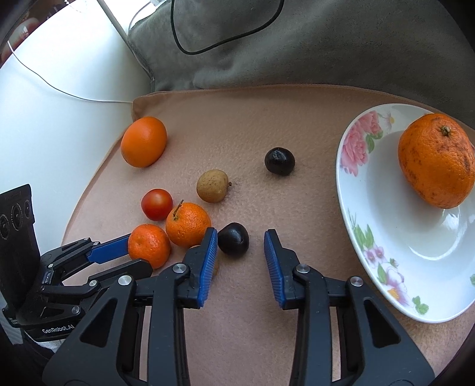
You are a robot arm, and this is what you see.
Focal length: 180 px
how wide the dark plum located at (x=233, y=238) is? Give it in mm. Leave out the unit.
23
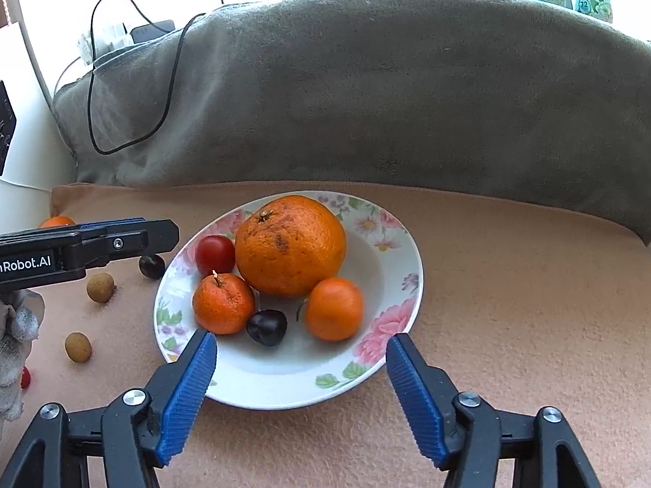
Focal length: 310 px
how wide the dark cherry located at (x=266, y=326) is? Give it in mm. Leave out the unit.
23
